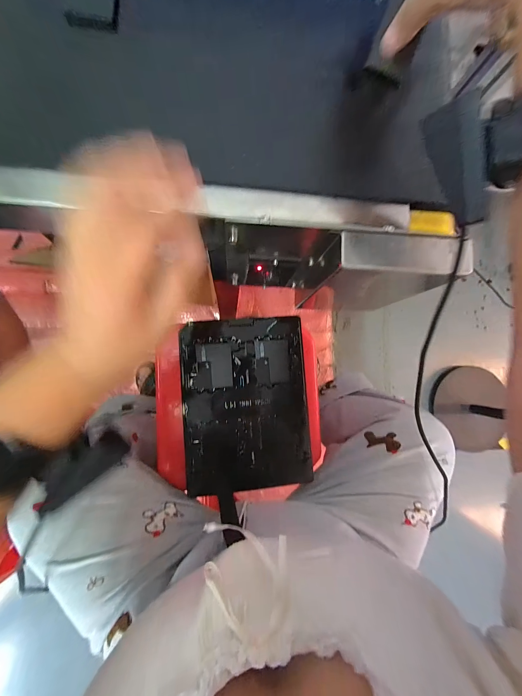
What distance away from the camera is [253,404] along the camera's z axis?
45.2 cm

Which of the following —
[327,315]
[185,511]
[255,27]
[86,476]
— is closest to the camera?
[86,476]

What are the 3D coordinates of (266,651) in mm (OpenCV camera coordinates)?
(3, 183, 156)

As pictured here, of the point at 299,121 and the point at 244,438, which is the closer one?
the point at 299,121

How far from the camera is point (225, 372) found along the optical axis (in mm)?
451

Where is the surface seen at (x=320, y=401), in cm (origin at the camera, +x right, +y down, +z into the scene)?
(14.3, 12.8, 61.9)

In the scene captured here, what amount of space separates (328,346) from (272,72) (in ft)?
2.733

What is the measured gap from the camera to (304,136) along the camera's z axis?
30.9 centimetres

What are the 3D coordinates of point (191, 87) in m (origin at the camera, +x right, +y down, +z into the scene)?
(-0.075, -0.280, 0.278)

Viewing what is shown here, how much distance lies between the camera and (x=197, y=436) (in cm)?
44.0

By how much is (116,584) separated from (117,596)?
0.012m

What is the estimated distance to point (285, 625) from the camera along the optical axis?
0.164 metres

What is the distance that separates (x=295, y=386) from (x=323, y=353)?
582 mm

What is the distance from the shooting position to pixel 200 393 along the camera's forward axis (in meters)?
0.445

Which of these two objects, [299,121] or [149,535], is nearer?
[299,121]

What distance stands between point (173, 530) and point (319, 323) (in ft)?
2.670

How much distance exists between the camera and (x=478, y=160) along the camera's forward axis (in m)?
0.150

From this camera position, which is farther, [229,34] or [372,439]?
[372,439]

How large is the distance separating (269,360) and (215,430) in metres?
0.152

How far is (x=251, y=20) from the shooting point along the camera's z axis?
0.837ft

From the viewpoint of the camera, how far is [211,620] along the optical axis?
161 mm

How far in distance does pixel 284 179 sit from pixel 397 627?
1.383 feet

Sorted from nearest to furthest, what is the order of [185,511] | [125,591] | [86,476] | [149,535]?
[86,476] < [125,591] < [149,535] < [185,511]
